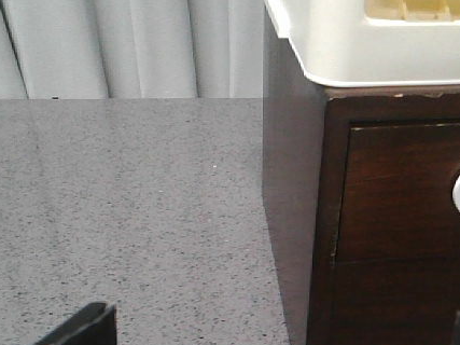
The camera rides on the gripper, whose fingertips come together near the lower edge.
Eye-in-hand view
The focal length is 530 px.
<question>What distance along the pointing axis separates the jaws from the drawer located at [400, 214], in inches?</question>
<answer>Measured along the approach axis, the fingertips are short of the drawer located at [400, 214] by 5.9 inches.</answer>
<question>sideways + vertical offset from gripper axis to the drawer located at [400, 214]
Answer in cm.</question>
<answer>To center the drawer located at [400, 214] on the tool axis, the gripper moves 6.0 centimeters to the right and 3.2 centimeters down.</answer>
